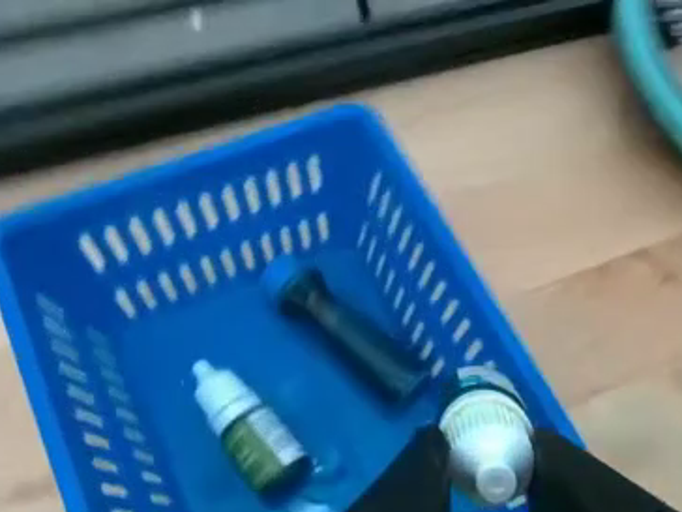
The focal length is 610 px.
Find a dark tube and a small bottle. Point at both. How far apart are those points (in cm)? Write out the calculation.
Dark tube: at (351, 336), depth ≈ 20.4 cm
Small bottle: at (489, 447), depth ≈ 9.8 cm
Difference across the image ≈ 4.1 cm
Depth difference = 20.4 - 9.8 = 10.6 cm
Distance = sqrt(difference across the image^2 + depth difference^2) = sqrt(4.1^2 + 10.6^2) = 11.4 cm
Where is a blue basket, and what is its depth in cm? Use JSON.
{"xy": [68, 282], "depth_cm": 17.7}
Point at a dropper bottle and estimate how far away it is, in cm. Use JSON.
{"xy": [248, 430], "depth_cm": 18.2}
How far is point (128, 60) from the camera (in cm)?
25.3
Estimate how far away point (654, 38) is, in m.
0.249
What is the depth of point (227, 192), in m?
0.187
